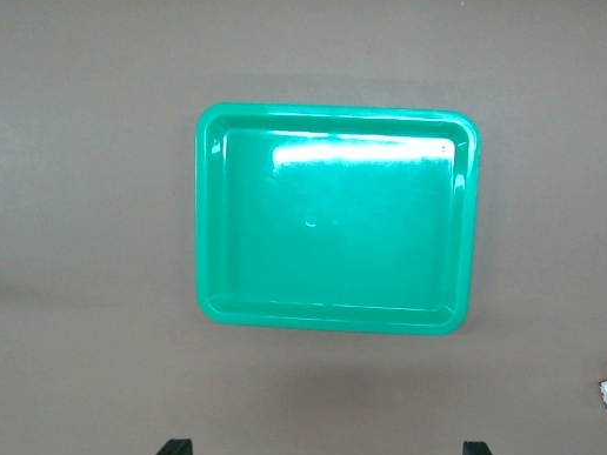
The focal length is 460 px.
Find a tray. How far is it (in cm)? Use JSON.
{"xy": [334, 215], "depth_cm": 56.6}
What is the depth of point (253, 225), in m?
0.57
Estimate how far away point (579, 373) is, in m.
0.58
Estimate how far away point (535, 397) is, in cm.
59.0
